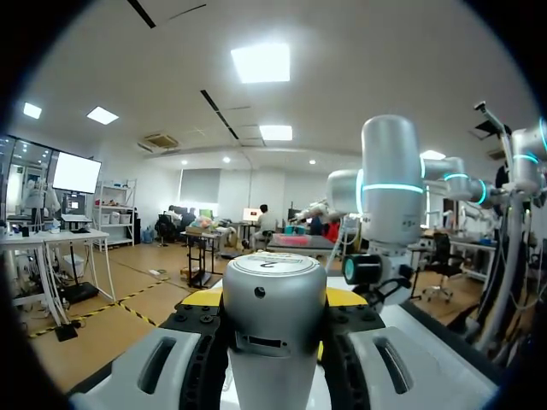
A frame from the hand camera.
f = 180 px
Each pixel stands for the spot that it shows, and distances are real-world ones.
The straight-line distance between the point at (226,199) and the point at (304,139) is 9 ft.
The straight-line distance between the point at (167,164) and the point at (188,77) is 13 ft.
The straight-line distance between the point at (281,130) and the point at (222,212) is 10 ft.
